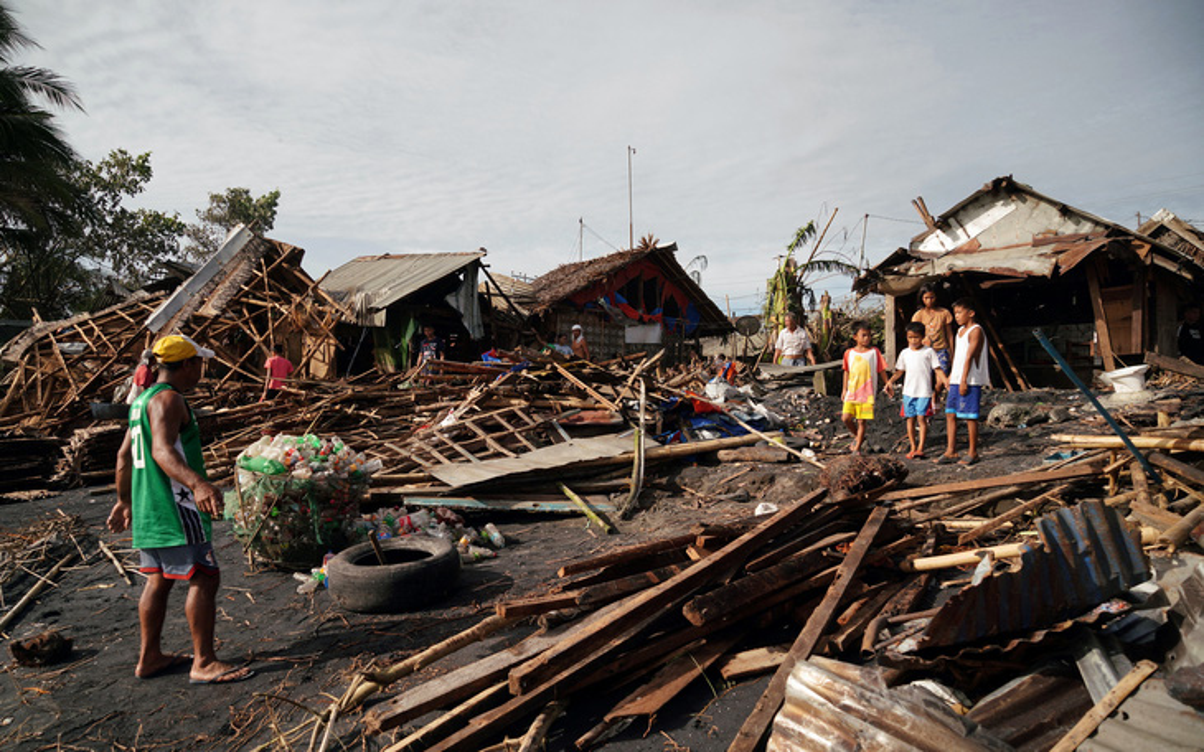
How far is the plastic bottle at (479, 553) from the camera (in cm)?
580.5
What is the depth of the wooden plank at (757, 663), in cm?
321.6
